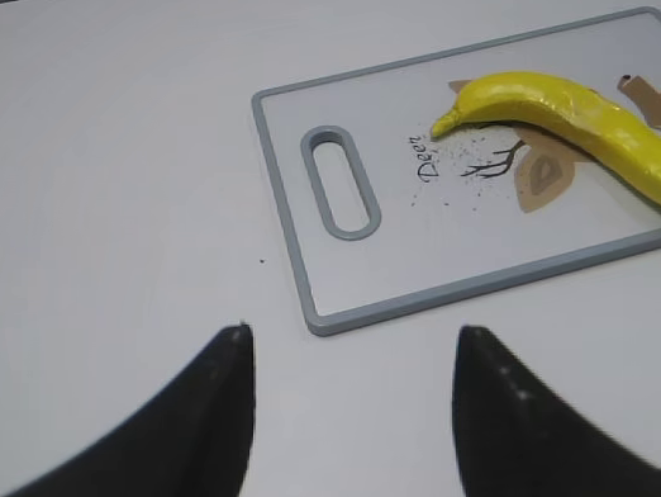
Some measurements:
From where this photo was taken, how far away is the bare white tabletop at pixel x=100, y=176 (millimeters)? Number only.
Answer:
462
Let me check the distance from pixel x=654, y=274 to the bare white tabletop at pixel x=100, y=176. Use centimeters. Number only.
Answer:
38.4
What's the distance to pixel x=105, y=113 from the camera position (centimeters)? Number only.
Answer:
50.1
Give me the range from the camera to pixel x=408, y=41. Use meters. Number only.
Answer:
0.529
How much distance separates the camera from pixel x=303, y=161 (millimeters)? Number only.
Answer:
452
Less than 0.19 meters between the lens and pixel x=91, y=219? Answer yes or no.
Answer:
No
